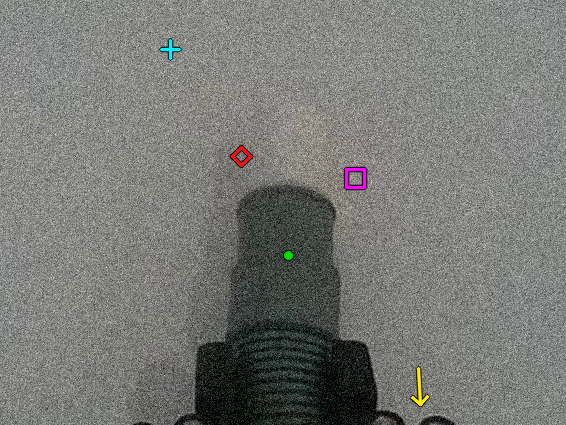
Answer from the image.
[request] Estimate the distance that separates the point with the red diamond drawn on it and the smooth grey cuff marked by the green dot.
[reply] 0.074 m
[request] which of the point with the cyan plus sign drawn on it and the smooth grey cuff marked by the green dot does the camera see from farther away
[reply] the point with the cyan plus sign drawn on it
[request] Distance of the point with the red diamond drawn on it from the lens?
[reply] 0.234 m
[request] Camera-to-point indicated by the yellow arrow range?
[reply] 0.180 m
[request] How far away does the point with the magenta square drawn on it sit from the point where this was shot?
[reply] 0.221 m
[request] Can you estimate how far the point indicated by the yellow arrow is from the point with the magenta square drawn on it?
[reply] 0.073 m
